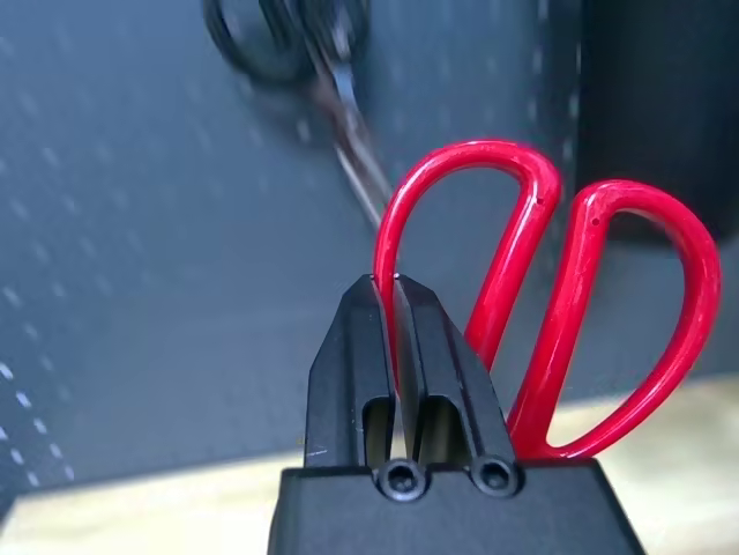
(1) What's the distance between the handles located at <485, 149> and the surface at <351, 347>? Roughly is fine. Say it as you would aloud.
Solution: Six centimetres.
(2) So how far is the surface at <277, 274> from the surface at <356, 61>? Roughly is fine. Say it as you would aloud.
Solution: Eleven centimetres.
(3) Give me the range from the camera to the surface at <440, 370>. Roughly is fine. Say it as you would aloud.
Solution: Nine centimetres.
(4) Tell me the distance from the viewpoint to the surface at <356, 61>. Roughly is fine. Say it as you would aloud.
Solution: Twenty centimetres.
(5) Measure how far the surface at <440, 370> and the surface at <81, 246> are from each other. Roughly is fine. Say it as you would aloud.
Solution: Twenty-one centimetres.
